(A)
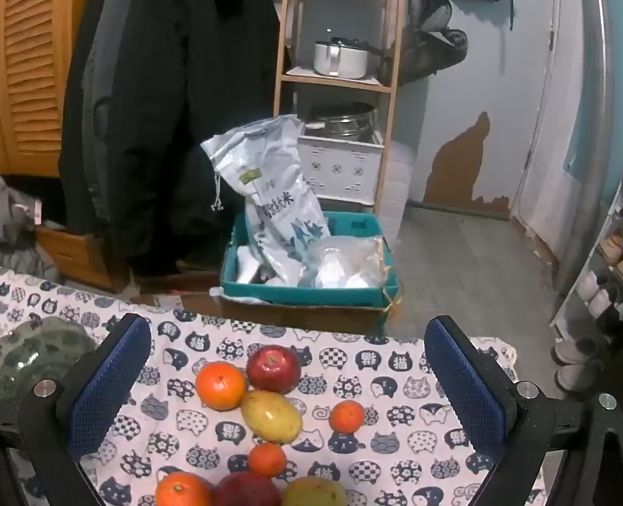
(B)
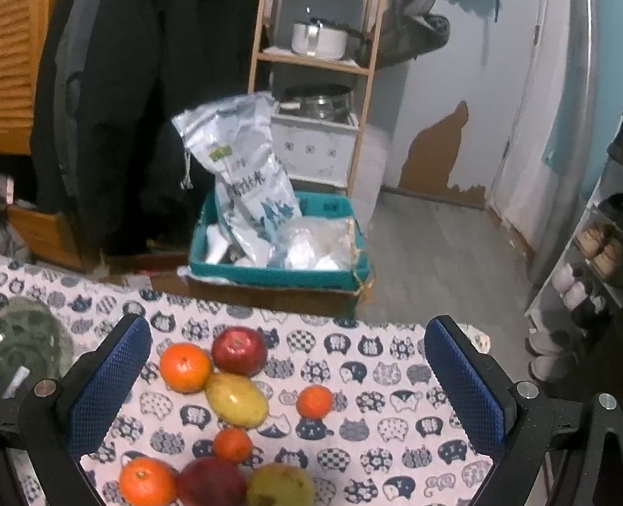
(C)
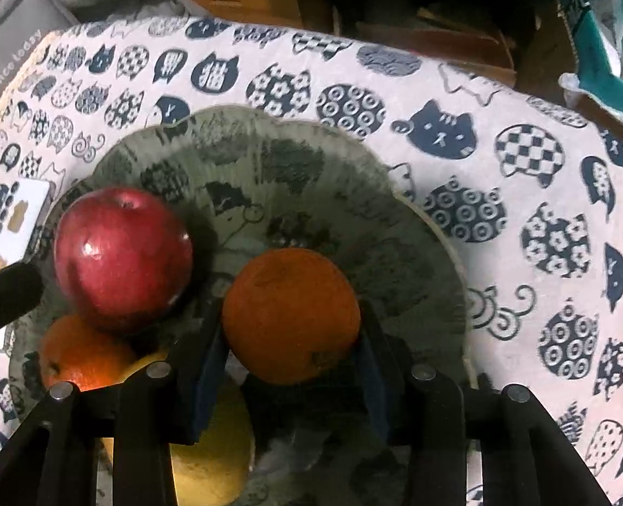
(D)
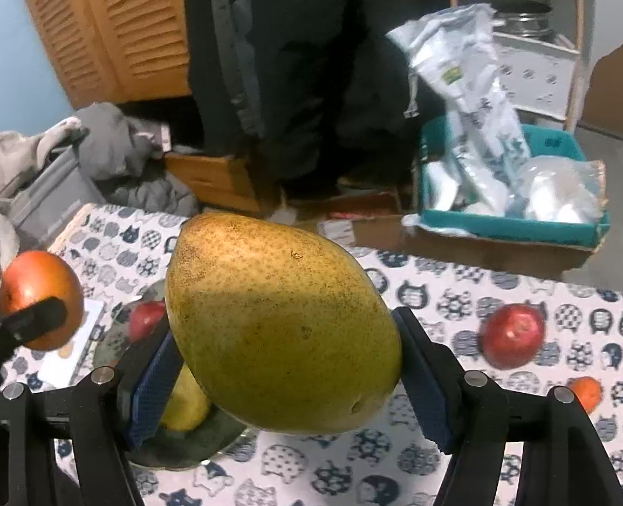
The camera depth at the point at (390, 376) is 95 millimeters.
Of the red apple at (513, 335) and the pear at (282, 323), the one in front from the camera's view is the pear.
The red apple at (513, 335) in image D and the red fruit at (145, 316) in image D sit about 382 millimeters from each other.
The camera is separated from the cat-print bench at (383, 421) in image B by 400 millimeters.
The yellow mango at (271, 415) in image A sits 351 millimeters from the camera.
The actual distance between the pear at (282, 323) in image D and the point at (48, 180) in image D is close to 676 millimeters.
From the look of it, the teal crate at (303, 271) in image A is 692 millimeters from the camera.
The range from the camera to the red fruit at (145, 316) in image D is 336 millimeters.
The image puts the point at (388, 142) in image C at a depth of 172 millimeters.
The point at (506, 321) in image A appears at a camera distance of 1099 millimeters.
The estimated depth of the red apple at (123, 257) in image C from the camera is 121 millimeters.
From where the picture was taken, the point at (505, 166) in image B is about 1610 millimeters away.
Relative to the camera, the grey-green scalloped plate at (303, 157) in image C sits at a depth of 179 millimeters.
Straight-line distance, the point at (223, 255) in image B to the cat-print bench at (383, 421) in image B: 445 millimeters.
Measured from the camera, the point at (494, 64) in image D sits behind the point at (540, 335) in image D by 190 millimeters.
